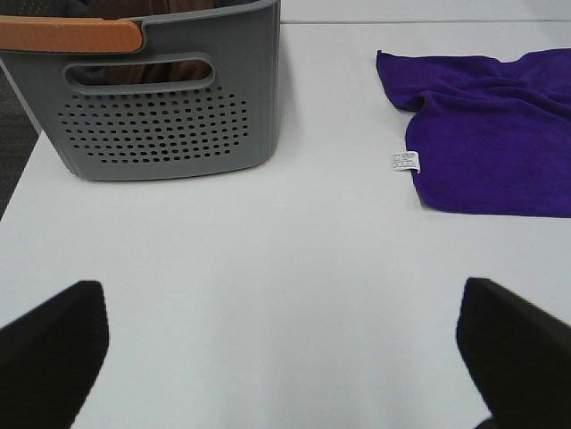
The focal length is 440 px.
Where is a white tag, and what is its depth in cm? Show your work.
Location: (405, 160)
Opposite edges: (393, 161), (418, 161)
Size in the image = 418 - 393 = 25 px
Actual size: about 2.7 cm
Depth = focal length * actual size / size in the image = 440 * 2.7 / 25 = 47.5 cm
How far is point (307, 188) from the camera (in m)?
0.478
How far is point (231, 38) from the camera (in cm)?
34.9
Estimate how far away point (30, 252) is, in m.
0.425
